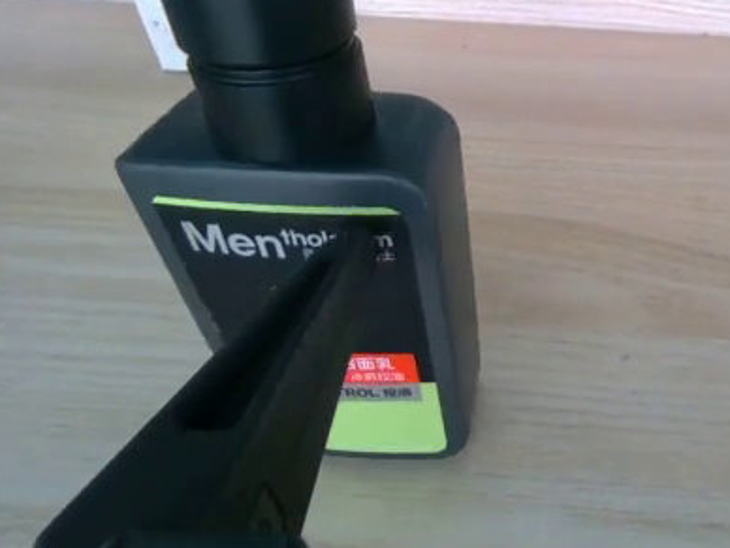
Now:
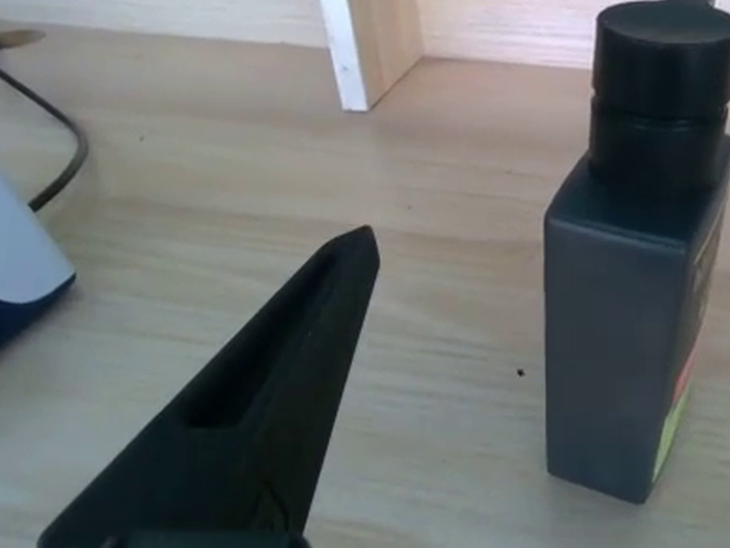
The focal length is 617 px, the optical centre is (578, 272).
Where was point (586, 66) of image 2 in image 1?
[431, 16]
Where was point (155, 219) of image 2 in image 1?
out of view
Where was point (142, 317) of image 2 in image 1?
out of view
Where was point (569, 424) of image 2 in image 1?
hidden
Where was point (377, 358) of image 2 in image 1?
[169, 332]
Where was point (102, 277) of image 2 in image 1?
out of view
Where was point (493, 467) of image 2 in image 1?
hidden
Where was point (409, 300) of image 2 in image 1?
hidden
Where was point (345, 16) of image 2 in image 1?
out of view
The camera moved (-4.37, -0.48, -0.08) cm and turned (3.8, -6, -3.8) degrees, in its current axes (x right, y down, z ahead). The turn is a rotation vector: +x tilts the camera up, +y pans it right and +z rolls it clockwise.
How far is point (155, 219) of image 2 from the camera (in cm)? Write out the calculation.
Match in image 1: out of view, so can't triangulate
Depth by eye: about 26.7 cm
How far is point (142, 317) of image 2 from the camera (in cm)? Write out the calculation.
Match in image 1: out of view, so can't triangulate
Depth by eye: about 22.1 cm
